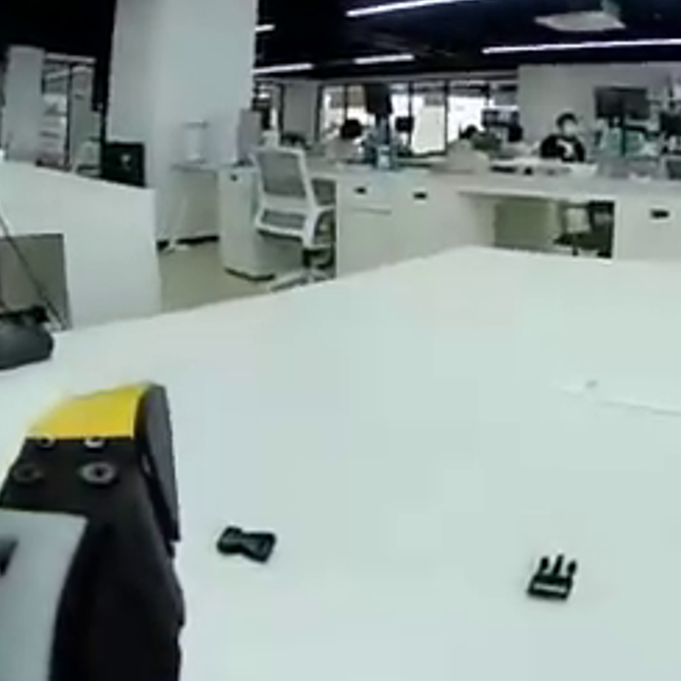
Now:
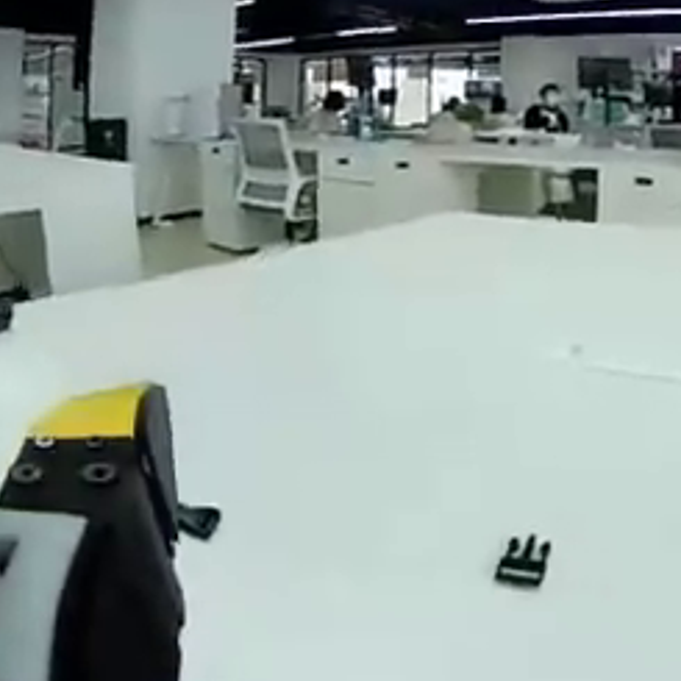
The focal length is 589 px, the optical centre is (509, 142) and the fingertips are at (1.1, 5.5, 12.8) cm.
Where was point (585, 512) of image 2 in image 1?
[603, 535]
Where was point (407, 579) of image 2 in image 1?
[441, 595]
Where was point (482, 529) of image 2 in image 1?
[504, 550]
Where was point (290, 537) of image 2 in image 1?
[320, 557]
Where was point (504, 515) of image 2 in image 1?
[525, 536]
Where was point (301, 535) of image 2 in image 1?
[341, 555]
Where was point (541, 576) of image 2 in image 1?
[567, 591]
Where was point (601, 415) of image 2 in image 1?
[617, 447]
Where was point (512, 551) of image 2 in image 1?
[543, 569]
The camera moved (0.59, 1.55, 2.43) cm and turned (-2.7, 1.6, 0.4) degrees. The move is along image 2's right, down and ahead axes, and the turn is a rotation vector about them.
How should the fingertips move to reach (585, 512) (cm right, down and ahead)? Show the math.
In image 1: (603, 535)
Lens distortion: too large to triangulate
Estimated depth ≈ 24.2 cm
Right of the camera ≈ 3.6 cm
Down from the camera ≈ 17.9 cm
Offset = (right, down, depth) - fingertips = (3.6, 17.9, 24.2) - (1.1, 5.5, 12.8) = (2.5, 12.4, 11.4) cm
Between the fingers? no
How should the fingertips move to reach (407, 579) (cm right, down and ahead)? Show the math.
In image 1: (441, 595)
Lens distortion: too large to triangulate
Estimated depth ≈ 19.1 cm
Right of the camera ≈ -4.2 cm
Down from the camera ≈ 18.0 cm
Offset = (right, down, depth) - fingertips = (-4.2, 18.0, 19.1) - (1.1, 5.5, 12.8) = (-5.3, 12.5, 6.3) cm
Between the fingers? no
